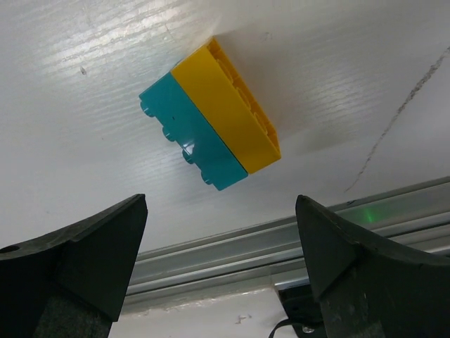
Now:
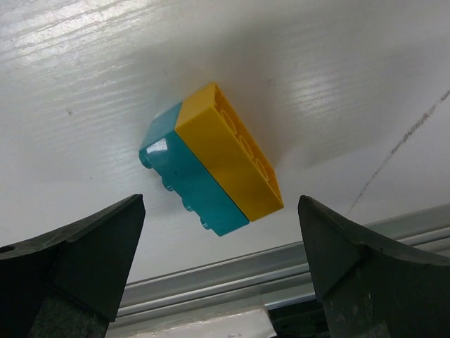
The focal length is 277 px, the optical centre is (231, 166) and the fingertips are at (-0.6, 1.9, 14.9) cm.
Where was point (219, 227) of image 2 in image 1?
[219, 180]
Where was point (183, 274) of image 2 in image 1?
[192, 250]
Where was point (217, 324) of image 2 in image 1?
[227, 303]
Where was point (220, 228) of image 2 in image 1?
[220, 182]
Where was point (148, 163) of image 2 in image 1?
[149, 111]
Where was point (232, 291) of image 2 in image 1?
[242, 271]
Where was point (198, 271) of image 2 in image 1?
[208, 247]
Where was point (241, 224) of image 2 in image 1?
[240, 177]
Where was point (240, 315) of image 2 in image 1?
[250, 294]
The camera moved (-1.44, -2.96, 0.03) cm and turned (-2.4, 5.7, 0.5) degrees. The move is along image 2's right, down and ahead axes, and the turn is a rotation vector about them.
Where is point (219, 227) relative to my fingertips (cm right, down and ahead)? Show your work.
In image 1: (219, 180)
Lens distortion: small
With the camera's turn undone = (219, 180) rotated by (2.4, -5.7, -0.5) degrees = (191, 169)
Disparity in y = 169 - 227 = -58 px
Pixels from centre = 169 - 166 = 3 px
Depth = (focal length * move down - pixels from centre * move ahead) / disparity = (277 * (-2.96) - 3 * 0.03) / (-58) = (-819.92 - 0.09) / (-58) = -820.01 / (-58) = 14.1 cm
Right of the camera = (x - centre x) * depth / focal length = (219 - 231) * 14.1 / 277 = -0.6 cm
Down from the camera = (y - centre y) * depth / focal length = (227 - 166) * 14.1 / 277 = 3.1 cm
Offset = (right, down, depth) - fingertips = (-0.6, 3.1, 14.1) - (-0.6, 1.9, 14.9) = (0.0, 1.2, -0.8) cm
If I closed now, would that point be between the fingertips? yes
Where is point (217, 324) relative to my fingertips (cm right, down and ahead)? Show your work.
In image 1: (227, 303)
Lens distortion: small
With the camera's turn undone = (227, 303) rotated by (2.4, -5.7, -0.5) degrees = (201, 290)
Disparity in y = 290 - 324 = -34 px
Pixels from centre = 290 - 166 = 124 px
Depth = (focal length * move down - pixels from centre * move ahead) / disparity = (277 * (-2.96) - 124 * 0.03) / (-34) = (-819.92 - 3.72) / (-34) = -823.64 / (-34) = 24.2 cm
Right of the camera = (x - centre x) * depth / focal length = (217 - 231) * 24.2 / 277 = -1.2 cm
Down from the camera = (y - centre y) * depth / focal length = (324 - 166) * 24.2 / 277 = 13.8 cm
Offset = (right, down, depth) - fingertips = (-1.2, 13.8, 24.2) - (-0.6, 1.9, 14.9) = (-0.6, 11.9, 9.3) cm
If I closed now, would that point be between the fingertips? no
